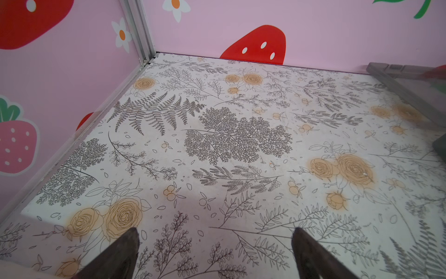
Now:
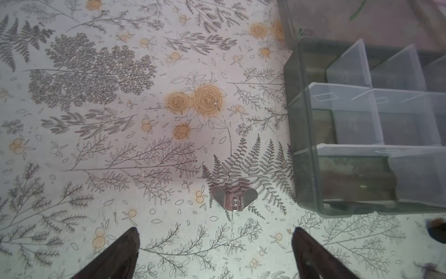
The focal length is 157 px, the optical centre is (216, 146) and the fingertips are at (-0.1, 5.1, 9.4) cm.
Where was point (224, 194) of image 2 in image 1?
out of view
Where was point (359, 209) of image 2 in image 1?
out of view
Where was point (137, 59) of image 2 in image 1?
[272, 128]
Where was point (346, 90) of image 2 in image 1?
out of view
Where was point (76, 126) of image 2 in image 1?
[223, 179]
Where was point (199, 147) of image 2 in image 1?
[366, 224]
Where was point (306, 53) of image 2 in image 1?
out of view
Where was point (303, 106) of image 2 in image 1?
out of view
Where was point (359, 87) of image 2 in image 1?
out of view
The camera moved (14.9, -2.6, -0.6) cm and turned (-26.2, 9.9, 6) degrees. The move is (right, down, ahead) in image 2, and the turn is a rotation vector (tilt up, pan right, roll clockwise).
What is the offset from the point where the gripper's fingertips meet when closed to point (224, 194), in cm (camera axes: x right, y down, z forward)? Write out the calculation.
In image 1: out of view, so can't triangulate
Depth ≈ 19.1 cm
Right of the camera ≈ 0.9 cm
Down from the camera ≈ 5.5 cm
From the fingertips = (right, down, depth) − fingertips = (0.9, 5.5, 19.1) − (-0.1, 5.1, 9.4) = (1.0, 0.4, 9.7) cm
Would the fingertips close on that exact spot? no
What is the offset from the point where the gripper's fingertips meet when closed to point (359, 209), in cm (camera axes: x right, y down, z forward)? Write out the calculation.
In image 1: out of view, so can't triangulate
Depth ≈ 16.2 cm
Right of the camera ≈ 14.8 cm
Down from the camera ≈ 6.1 cm
From the fingertips = (right, down, depth) − fingertips = (14.8, 6.1, 16.2) − (-0.1, 5.1, 9.4) = (14.9, 1.0, 6.8) cm
Would the fingertips close on that exact spot? no
